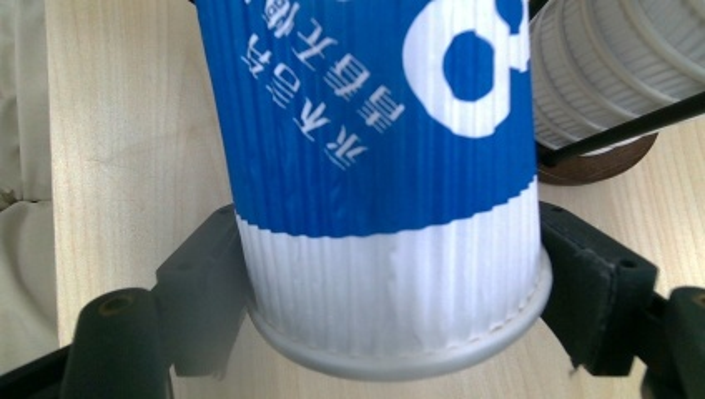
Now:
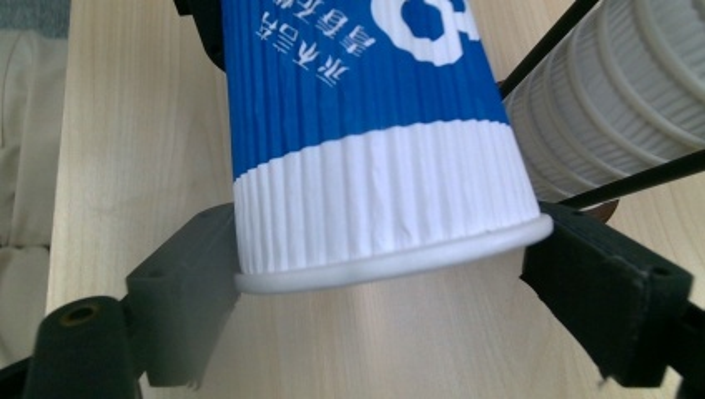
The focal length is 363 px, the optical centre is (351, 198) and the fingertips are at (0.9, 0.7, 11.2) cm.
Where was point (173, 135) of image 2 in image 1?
[166, 77]
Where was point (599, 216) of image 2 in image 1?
[632, 154]
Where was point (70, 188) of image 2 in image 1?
[64, 140]
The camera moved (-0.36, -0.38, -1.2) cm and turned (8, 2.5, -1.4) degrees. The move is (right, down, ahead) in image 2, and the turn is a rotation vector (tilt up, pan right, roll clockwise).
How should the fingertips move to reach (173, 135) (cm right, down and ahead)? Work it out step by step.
Same point in image 1: (166, 77)
Lens distortion: small
With the camera's turn undone = (166, 77) rotated by (-8, -2.5, 1.4) degrees = (155, 125)
Shift in x = 155 - 173 = -18 px
Pixels from centre = 155 - 351 = -196 px
Depth = (focal length * move right - pixels from centre * move ahead) / shift = (363 * (-0.36) - (-196) * (-1.2)) / (-18) = (-130.68 - 235.2) / (-18) = -365.88 / (-18) = 20.3 cm
Right of the camera = (x - centre x) * depth / focal length = (173 - 351) * 20.3 / 363 = -10.0 cm
Down from the camera = (y - centre y) * depth / focal length = (135 - 198) * 20.3 / 363 = -3.5 cm
From the fingertips = (right, down, depth) - fingertips = (-10.0, -3.5, 20.3) - (0.9, 0.7, 11.2) = (-10.9, -4.2, 9.1) cm
Between the fingers? no
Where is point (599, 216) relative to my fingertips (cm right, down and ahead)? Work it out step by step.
Same point in image 1: (632, 154)
Lens distortion: small
With the camera's turn undone = (632, 154) rotated by (-8, -2.5, 1.4) degrees = (606, 212)
Shift in x = 606 - 599 = 7 px, too small to triangulate
Estimated depth: about 20.9 cm
Right of the camera = (x - centre x) * depth / focal length = (599 - 351) * 20.9 / 363 = 14.3 cm
Down from the camera = (y - centre y) * depth / focal length = (216 - 198) * 20.9 / 363 = 1.0 cm
From the fingertips = (right, down, depth) - fingertips = (14.3, 1.0, 20.9) - (0.9, 0.7, 11.2) = (13.4, 0.3, 9.7) cm
Between the fingers? no
